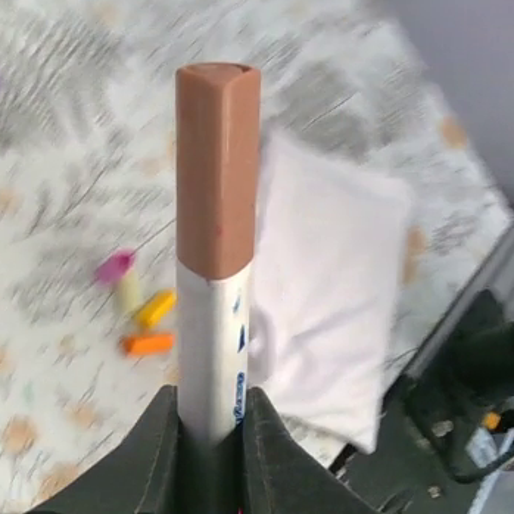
Suppose the purple pen cap at pixel x=117, y=265 is rotated so it points at the brownish cap at pixel x=217, y=86. Does it then point right or left in the camera's view?
A) right
B) left

A

Shifting my gaze from the purple pen cap at pixel x=117, y=265 to the brownish cap at pixel x=217, y=86 in this shot, do my eyes move right or left?
A) right
B) left

A

